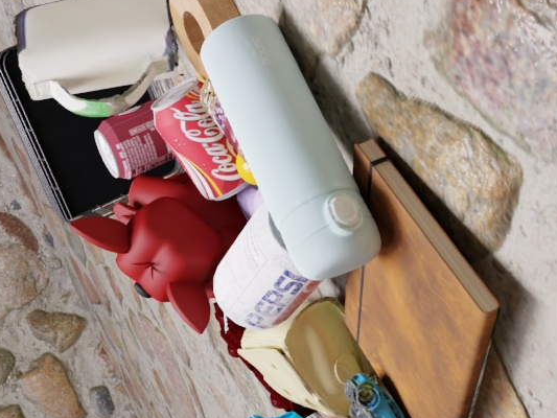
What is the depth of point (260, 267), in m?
0.768
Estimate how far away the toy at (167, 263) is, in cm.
92.9
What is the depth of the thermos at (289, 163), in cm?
70.1
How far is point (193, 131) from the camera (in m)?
0.854
